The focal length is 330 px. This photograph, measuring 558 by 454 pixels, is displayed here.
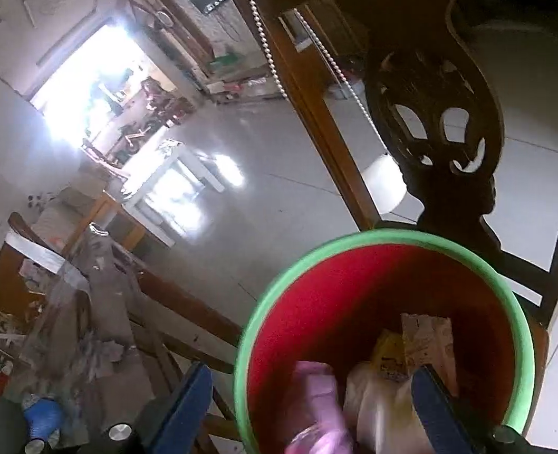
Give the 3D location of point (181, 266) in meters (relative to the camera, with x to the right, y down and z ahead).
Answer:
(-0.581, 0.221, 1.864)

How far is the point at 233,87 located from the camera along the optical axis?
3.178 metres

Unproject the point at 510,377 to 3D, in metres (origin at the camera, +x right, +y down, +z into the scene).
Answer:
(0.155, 0.094, 0.159)

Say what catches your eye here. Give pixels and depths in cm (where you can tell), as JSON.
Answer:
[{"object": "pale blurred packet", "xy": [384, 426]}, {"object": "table", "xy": [109, 300], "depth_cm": 39.6}]

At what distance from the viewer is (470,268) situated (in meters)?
0.220

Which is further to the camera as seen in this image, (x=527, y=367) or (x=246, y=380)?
(x=246, y=380)

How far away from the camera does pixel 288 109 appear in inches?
97.95

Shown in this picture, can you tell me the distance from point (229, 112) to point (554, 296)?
3.513 m

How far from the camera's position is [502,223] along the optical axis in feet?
2.919

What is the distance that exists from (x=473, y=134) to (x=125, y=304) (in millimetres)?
476

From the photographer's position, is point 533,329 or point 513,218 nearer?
point 533,329

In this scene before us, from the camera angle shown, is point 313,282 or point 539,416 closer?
point 313,282

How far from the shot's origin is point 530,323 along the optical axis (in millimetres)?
342

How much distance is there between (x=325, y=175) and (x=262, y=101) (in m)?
1.746

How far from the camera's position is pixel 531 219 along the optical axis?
2.728 feet

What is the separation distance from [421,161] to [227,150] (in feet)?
7.832

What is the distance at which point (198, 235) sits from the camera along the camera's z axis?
198.2 cm

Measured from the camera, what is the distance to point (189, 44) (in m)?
3.625
